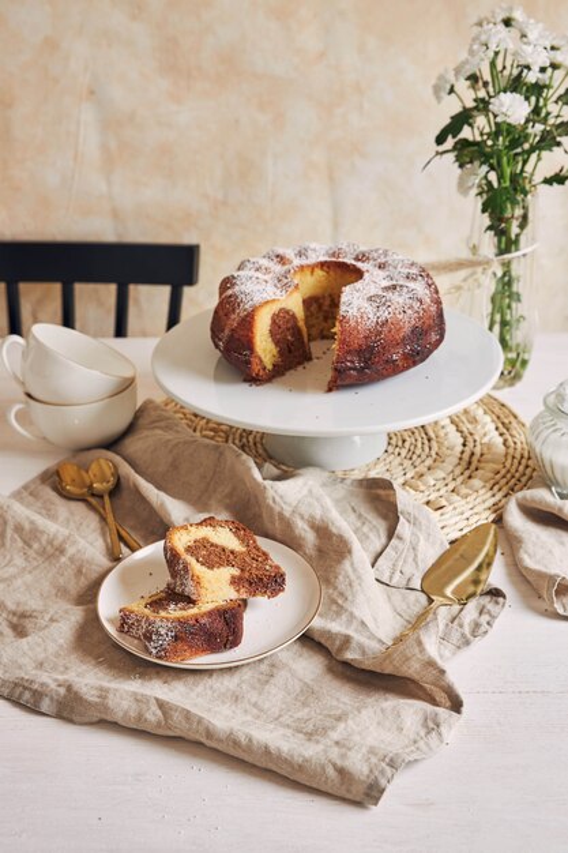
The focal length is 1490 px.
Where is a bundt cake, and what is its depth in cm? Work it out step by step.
Location: (328, 307)
Endpoints: (214, 315), (440, 312)
Size in pixels = sqrt((440 - 214)^2 + (315 - 312)^2) = 226 px
Real size: about 21.9 cm
Depth = focal length * real size / size in pixels = 1490 * 21.9 / 226 = 144.4 cm
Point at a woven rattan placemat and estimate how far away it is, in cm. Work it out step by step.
Location: (428, 461)
Endpoints: (164, 404), (531, 472)
Size in pixels = sqrt((531 - 164)^2 + (472 - 404)^2) = 373 px
Real size: about 35.5 cm
Depth = focal length * real size / size in pixels = 1490 * 35.5 / 373 = 141.8 cm
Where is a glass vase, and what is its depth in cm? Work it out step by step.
Location: (506, 284)
Endpoints: (503, 220), (511, 384)
Size in pixels = sqrt((511 - 503)^2 + (384 - 220)^2) = 164 px
Real size: about 17.1 cm
Depth = focal length * real size / size in pixels = 1490 * 17.1 / 164 = 155.4 cm
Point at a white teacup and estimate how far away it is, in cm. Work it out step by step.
Location: (76, 420)
Endpoints: (10, 424), (132, 416)
Size in pixels = sqrt((132 - 10)^2 + (424 - 416)^2) = 122 px
Real size: about 11.7 cm
Depth = focal length * real size / size in pixels = 1490 * 11.7 / 122 = 142.9 cm
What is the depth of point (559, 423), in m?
1.32
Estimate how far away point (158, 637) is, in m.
1.13
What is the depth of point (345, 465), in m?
1.40
